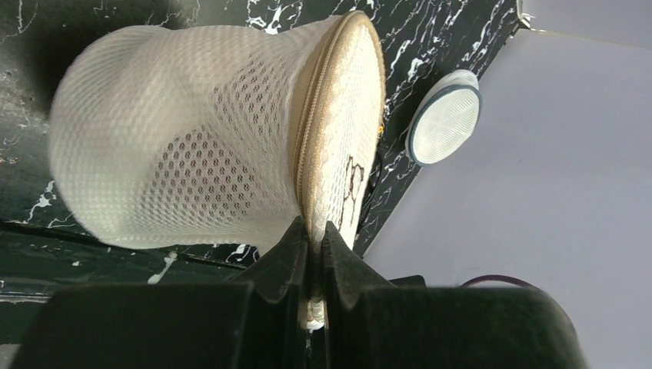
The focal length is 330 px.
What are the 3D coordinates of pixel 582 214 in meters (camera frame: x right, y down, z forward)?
(0.486, 0.049, 0.607)

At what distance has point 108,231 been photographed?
0.188 meters

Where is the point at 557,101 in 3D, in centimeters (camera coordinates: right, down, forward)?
(49.8, -18.0, 68.9)

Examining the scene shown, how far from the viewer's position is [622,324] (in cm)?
53.7

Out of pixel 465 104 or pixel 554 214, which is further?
pixel 554 214

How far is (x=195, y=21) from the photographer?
0.983 feet

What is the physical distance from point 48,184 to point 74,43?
0.120 metres

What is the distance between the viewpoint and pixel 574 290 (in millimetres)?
580

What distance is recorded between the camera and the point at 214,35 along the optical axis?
163 mm

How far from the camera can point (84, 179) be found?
6.89 inches

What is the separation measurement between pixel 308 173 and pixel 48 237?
30.8cm

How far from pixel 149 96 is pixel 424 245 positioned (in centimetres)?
68.5

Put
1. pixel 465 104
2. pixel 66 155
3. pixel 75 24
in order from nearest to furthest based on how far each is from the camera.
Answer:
pixel 66 155
pixel 75 24
pixel 465 104

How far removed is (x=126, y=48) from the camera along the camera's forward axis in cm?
18.8

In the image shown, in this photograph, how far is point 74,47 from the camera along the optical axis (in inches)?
9.87

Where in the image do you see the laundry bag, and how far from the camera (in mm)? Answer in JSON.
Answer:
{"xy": [177, 138], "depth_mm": 158}

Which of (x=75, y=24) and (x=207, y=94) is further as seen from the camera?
(x=75, y=24)

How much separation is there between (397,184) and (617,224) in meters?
0.388
